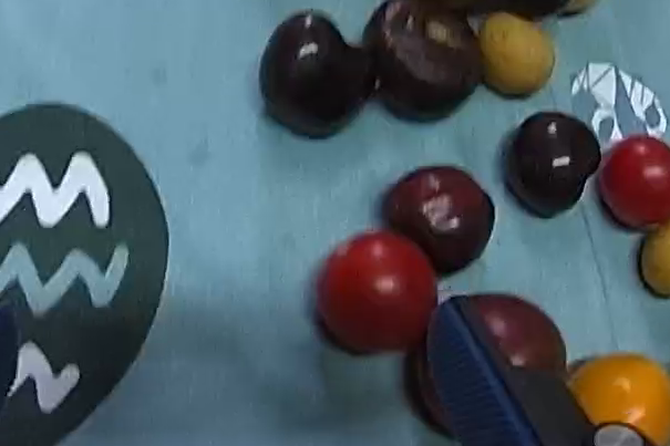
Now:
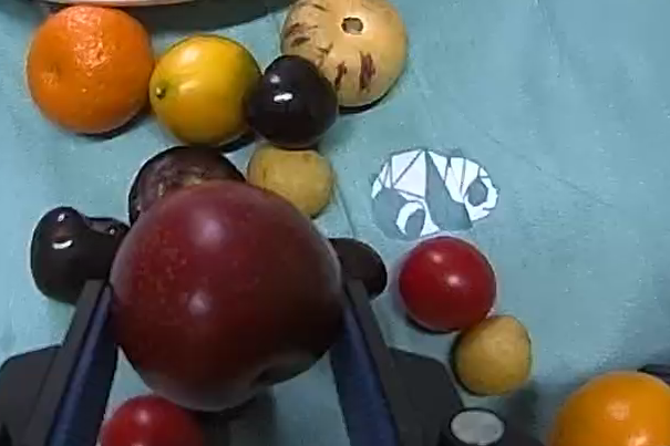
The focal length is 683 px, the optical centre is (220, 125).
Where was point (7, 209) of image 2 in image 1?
[215, 19]
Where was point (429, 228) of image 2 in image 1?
[618, 134]
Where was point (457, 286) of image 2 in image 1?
[659, 179]
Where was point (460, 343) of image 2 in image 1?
[651, 239]
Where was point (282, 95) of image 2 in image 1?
out of view
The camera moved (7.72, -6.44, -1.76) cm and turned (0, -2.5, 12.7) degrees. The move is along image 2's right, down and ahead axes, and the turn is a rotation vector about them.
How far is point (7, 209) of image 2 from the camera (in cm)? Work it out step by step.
Match in image 1: (215, 19)
Lens distortion: too large to triangulate
Depth ~ 23.6 cm
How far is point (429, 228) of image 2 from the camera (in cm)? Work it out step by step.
Match in image 1: (618, 134)
Lens distortion: too large to triangulate
Depth ~ 22.8 cm
